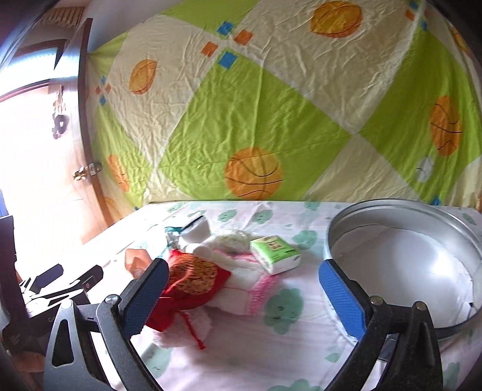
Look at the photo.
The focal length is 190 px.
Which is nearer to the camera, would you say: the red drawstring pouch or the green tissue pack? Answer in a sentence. The closer one is the red drawstring pouch.
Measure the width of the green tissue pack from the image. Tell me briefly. Close to 2.0 inches.
